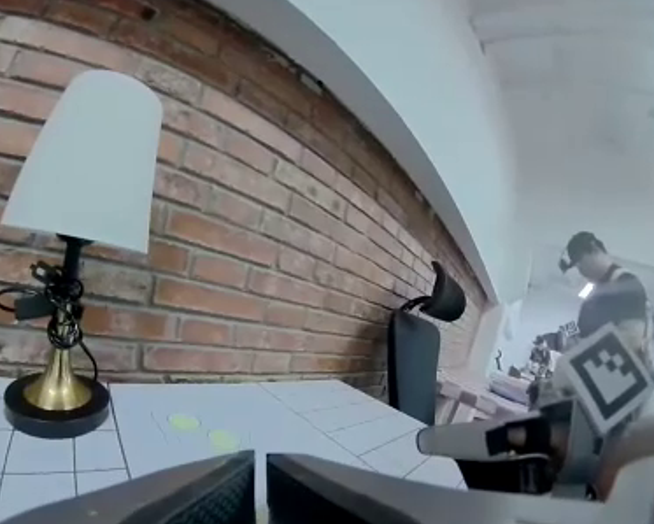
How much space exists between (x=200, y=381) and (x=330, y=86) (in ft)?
2.294

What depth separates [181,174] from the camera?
1.308ft

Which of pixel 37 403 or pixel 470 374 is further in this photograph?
pixel 470 374

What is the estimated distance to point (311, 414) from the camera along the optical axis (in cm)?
43.8

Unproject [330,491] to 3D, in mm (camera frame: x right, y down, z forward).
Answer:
(5, 68, 62)

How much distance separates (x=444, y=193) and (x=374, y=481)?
3.319ft

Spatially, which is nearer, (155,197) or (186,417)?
(186,417)

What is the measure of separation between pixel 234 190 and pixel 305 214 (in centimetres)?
19.1

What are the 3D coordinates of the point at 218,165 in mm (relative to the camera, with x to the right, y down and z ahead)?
(-185, -180, 450)

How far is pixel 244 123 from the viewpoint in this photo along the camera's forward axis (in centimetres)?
48.6

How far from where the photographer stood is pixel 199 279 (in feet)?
1.407

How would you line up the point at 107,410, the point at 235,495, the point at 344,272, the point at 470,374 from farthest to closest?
the point at 470,374 → the point at 344,272 → the point at 107,410 → the point at 235,495

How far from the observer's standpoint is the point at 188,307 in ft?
1.361

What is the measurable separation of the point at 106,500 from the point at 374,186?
867 mm

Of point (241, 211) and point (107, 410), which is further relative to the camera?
point (241, 211)

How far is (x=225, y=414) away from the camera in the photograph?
0.334 m

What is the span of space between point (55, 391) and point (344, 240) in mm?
690

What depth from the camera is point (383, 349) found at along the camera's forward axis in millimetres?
989

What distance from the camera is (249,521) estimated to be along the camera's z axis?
7.0 cm

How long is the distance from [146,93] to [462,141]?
111.6 cm

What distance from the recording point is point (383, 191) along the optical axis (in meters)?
0.868

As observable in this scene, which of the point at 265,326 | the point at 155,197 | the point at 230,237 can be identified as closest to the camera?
the point at 155,197

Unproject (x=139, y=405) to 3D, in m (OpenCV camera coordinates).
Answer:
(-0.253, 0.192, 0.266)
